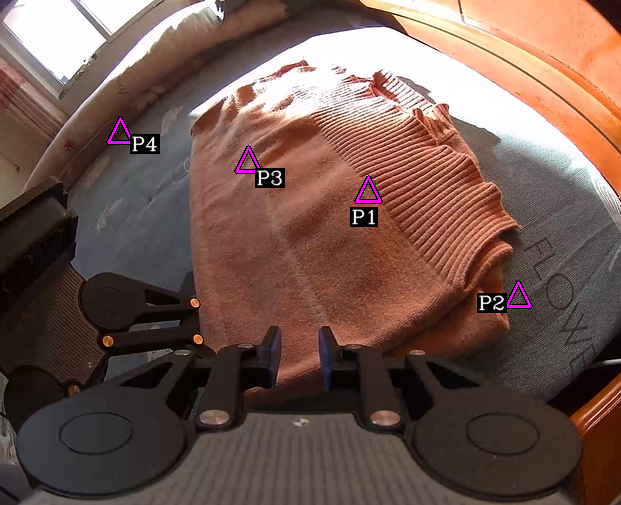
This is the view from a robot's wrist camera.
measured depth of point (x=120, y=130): 835 millimeters
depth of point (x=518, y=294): 160 millimeters
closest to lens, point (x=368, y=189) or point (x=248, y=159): point (x=368, y=189)
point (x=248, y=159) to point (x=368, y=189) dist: 160 millimeters
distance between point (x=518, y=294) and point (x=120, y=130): 1179 millimeters
